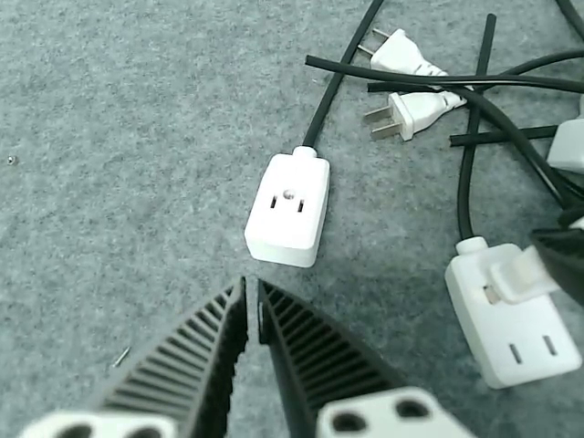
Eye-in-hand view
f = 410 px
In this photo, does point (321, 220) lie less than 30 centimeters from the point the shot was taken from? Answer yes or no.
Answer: yes
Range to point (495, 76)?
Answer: Maybe 19 centimeters.
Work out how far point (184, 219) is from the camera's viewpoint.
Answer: Approximately 20 centimeters.
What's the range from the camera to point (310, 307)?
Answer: That's 11 centimeters.
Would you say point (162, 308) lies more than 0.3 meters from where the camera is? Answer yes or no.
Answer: no
